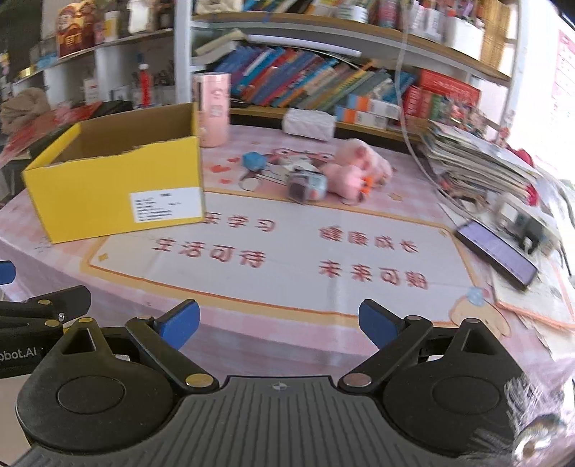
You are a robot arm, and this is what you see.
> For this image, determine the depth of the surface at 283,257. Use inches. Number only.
11.9
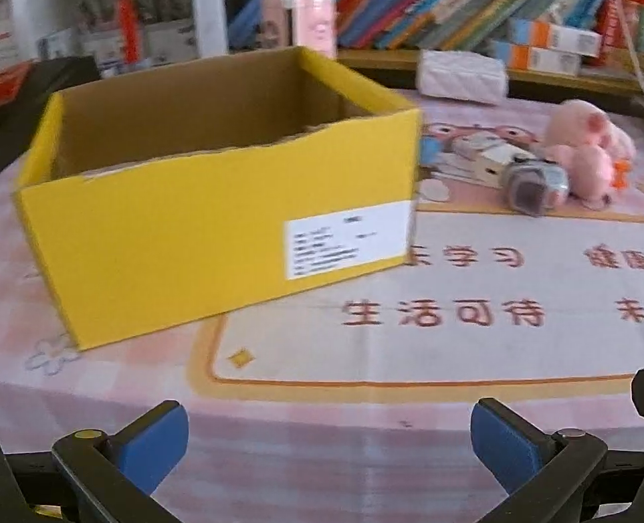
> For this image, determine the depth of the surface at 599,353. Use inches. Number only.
10.9
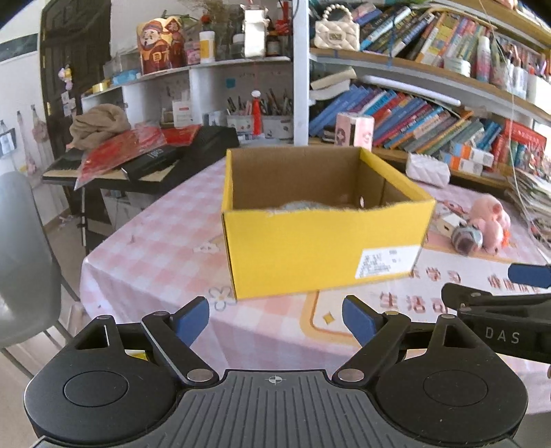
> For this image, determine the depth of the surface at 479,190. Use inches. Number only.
23.7
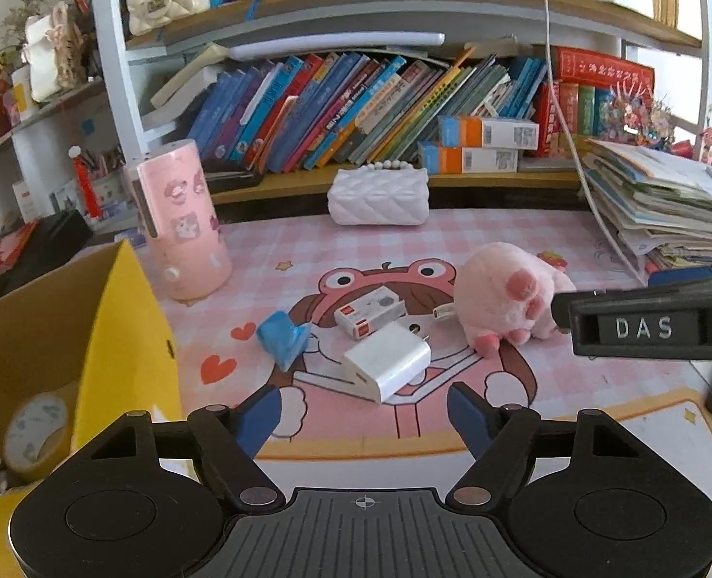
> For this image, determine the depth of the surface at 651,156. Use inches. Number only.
12.7
